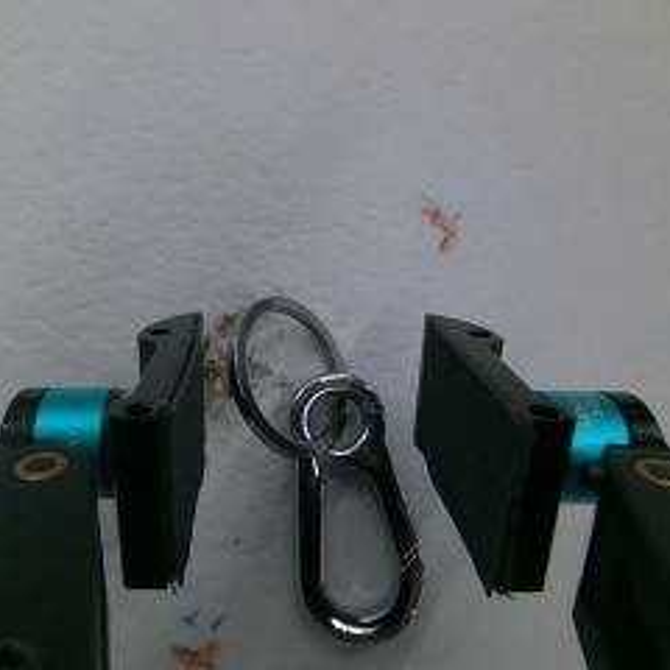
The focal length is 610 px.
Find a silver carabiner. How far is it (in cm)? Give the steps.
Location: (316, 450)
Edges: (272, 300), (390, 637)
Size in the image = sqrt((390 - 272)^2 + (637 - 300)^2) = 357 px
Physical size: about 6.9 cm
Depth = focal length * physical size / size in the image = 610 * 6.9 / 357 = 11.8 cm
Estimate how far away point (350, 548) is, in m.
0.118
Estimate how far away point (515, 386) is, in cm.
7.7
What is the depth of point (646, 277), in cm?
13.1
